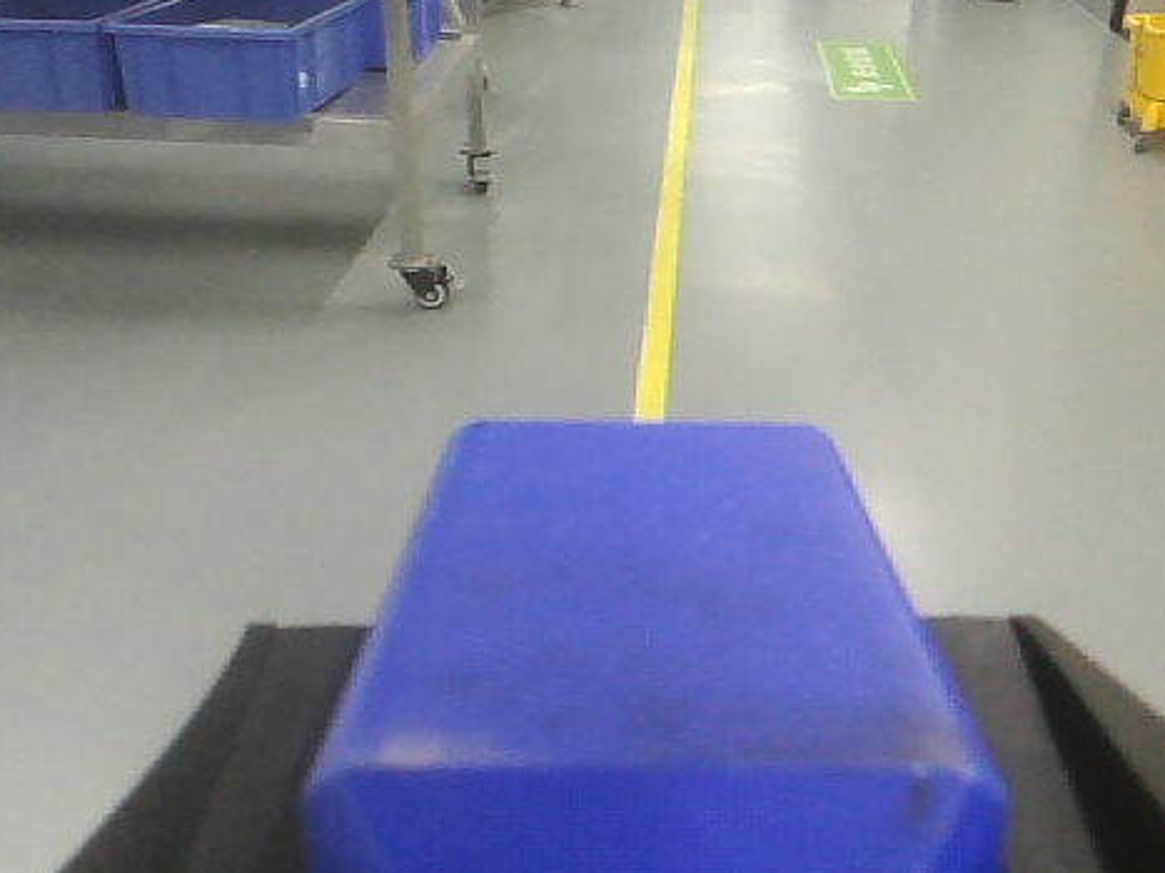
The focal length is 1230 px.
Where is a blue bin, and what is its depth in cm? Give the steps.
Pixel: (652, 757)
Edges: (335, 715), (969, 715)
Size in the image = 969 - 335 = 634 px
Real size ~ 4.0 cm
Depth = focal length * real size / size in the image = 1230 * 4.0 / 634 = 7.8 cm
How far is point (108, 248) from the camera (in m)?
2.689
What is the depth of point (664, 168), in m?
3.232
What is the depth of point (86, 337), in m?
2.296
